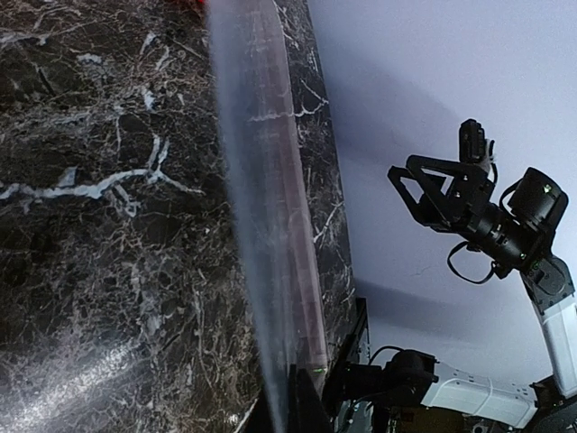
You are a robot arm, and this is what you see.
[request] Seen from the camera, which is farther off, the point at (187, 336) or the point at (533, 220)?
[reply] The point at (533, 220).
[request] Seen from the camera, which is farther off, the point at (213, 152) or the point at (509, 315)?
[reply] The point at (509, 315).
[request] Seen from the camera, which is farther off, the point at (313, 165) or the point at (84, 43)?
[reply] The point at (313, 165).
[request] how far is it the point at (213, 152) to the point at (533, 220)
[reply] 0.361 meters.
[request] Could you estimate how far the point at (512, 408) is from the camera?
[reply] 0.306 meters.
[request] Estimate, in the real 3D scene, the distance from the point at (313, 165) to the point at (512, 408).
[reply] 0.474 meters.
